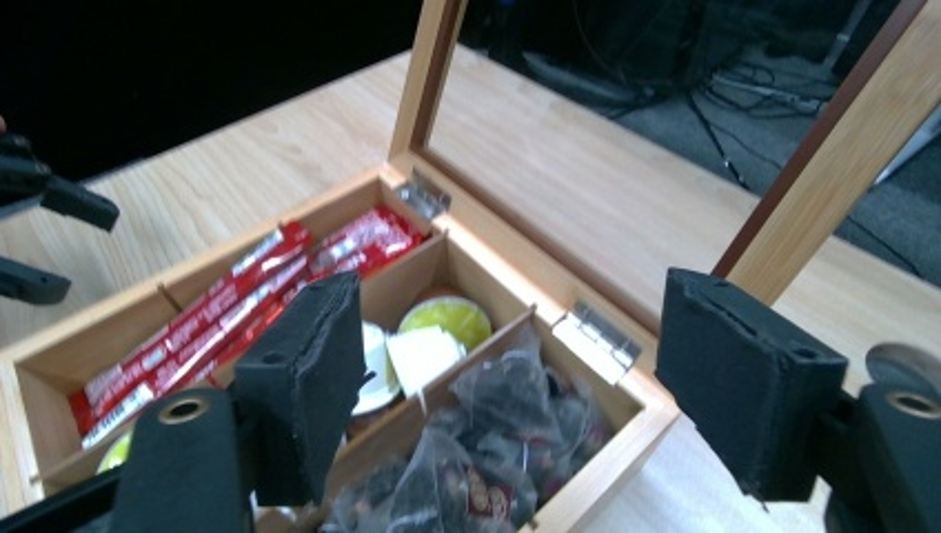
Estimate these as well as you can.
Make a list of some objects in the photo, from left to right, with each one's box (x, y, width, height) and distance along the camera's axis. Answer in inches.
- wooden box: [4, 0, 862, 531], 9.0 in
- white creamer cup: [353, 322, 49, 93], 9.1 in

